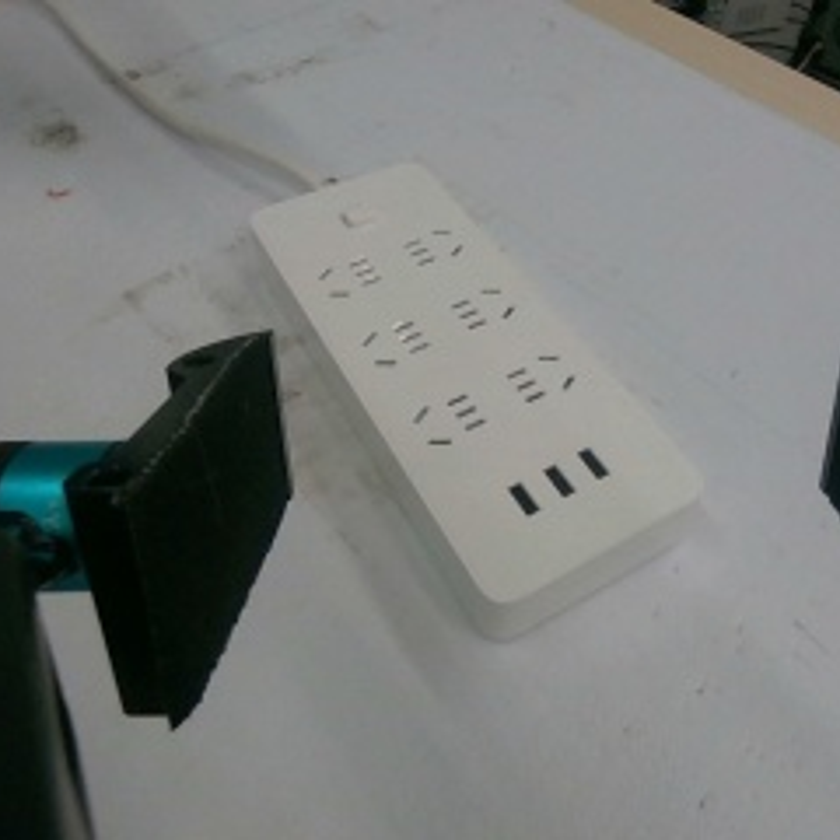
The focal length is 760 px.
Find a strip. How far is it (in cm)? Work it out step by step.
Pixel: (470, 386)
Edges: (369, 440), (558, 319)
Span in the image = sqrt((558 - 369)**2 + (440 - 319)**2) = 224 px
Physical span ~ 8.5 cm
Distance = focal length * physical span / span in the image = 760 * 8.5 / 224 = 28.8 cm
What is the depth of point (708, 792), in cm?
22.0
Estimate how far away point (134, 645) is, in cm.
7.7
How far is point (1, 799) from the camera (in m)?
0.05
